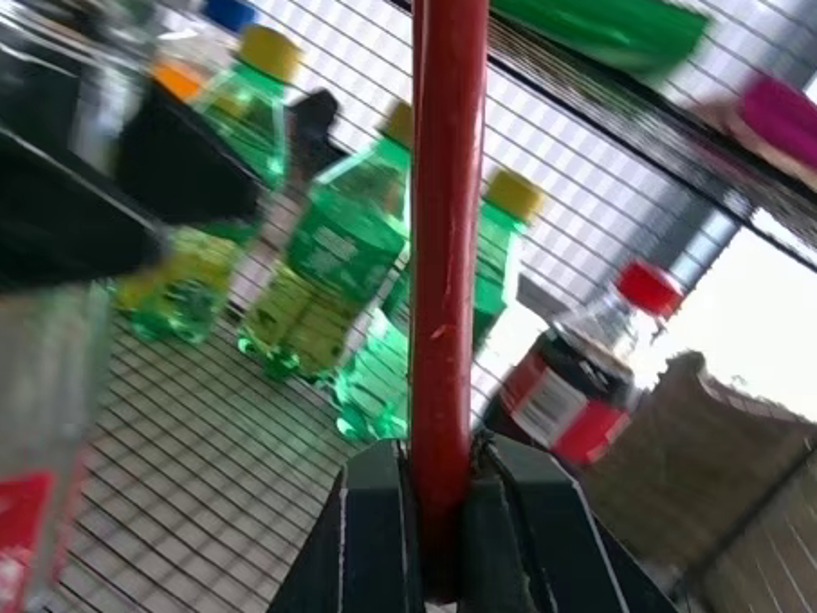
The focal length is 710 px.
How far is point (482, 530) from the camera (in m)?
0.076
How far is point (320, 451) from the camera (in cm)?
36.4
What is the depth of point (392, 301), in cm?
36.2
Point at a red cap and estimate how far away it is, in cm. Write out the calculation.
Location: (648, 287)
Edges: (620, 274), (678, 303)
Size in pixels = √((678 - 620)² + (303 - 274)²) = 65 px
Real size ≈ 2.9 cm
Distance from the camera = focal length × real size / size in pixels = 710 × 2.9 / 65 = 31.7 cm
